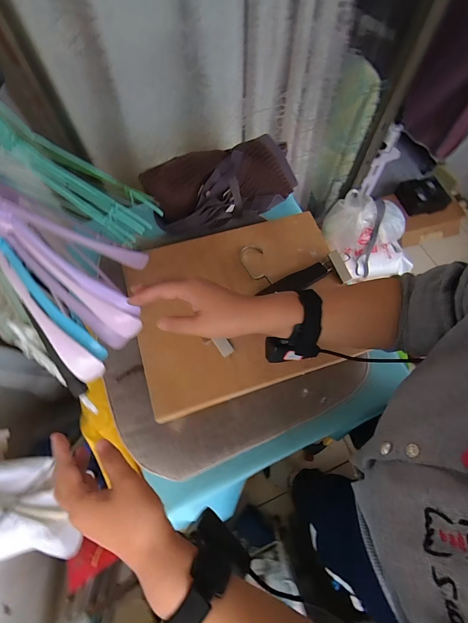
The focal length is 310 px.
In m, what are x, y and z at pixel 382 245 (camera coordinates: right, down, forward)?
(0.547, -0.242, 1.122)

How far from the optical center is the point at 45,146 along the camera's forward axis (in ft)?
1.46

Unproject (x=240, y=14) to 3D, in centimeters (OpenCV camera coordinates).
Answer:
(1.4, -64.2, 66.9)

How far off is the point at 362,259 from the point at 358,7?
1.01 m

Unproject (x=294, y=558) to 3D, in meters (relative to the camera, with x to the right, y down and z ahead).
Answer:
(0.203, 0.834, 1.019)

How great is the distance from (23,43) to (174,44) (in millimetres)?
282

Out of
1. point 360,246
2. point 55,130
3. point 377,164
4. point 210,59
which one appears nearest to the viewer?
point 55,130

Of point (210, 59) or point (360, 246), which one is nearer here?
point (210, 59)

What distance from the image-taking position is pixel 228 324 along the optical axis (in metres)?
0.34

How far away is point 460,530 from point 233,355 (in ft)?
1.10

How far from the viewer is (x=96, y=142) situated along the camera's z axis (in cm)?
75.8

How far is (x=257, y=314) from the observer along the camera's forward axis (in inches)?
13.64

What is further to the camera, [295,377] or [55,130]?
[55,130]

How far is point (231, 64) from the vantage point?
72.8 cm

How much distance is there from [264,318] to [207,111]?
665 mm

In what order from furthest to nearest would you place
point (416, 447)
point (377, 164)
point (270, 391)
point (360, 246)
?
1. point (377, 164)
2. point (360, 246)
3. point (270, 391)
4. point (416, 447)

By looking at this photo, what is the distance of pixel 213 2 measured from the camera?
635 millimetres

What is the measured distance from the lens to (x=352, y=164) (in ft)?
3.58

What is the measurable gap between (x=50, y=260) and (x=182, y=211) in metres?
0.23

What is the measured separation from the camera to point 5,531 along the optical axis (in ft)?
1.62

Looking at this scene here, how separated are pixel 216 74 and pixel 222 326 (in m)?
0.69

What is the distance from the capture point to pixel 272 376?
1.601 feet

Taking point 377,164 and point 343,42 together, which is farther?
point 377,164
